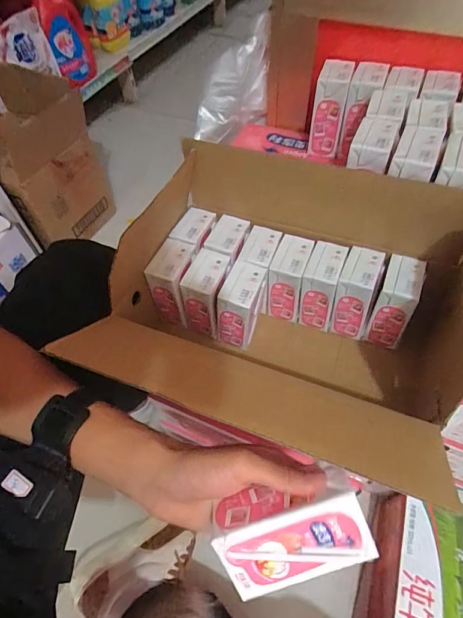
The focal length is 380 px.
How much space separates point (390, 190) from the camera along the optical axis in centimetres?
40.6

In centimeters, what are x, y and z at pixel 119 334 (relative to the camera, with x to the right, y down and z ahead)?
(-11.6, 2.7, 38.6)

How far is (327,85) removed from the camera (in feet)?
1.664

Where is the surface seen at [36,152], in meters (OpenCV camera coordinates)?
(-0.600, -0.479, 1.155)

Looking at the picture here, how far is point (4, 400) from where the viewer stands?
31.1 cm

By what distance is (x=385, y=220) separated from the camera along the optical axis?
43.9 centimetres

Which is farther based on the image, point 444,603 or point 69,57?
point 69,57

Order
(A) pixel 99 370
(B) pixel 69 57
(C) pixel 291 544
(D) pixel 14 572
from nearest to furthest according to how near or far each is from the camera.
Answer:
(C) pixel 291 544
(A) pixel 99 370
(D) pixel 14 572
(B) pixel 69 57

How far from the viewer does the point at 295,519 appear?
26.2 centimetres

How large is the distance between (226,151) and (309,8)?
0.295 metres

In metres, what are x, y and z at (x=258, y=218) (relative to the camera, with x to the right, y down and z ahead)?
(0.037, -0.122, 0.506)

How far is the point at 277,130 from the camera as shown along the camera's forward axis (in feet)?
2.040

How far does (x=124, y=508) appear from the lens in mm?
722

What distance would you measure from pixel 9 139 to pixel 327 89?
3.471 feet

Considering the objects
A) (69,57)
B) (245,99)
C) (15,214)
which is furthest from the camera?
(69,57)

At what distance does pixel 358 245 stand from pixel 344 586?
1.931 feet

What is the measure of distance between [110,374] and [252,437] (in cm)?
12.9

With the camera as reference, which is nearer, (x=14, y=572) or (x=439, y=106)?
(x=14, y=572)

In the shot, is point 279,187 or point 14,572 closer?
point 14,572

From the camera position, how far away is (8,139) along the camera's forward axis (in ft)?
3.776

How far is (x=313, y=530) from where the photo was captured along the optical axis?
0.871 ft

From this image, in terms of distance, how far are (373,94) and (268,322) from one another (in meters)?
0.321

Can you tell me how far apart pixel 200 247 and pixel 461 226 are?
11.83 inches
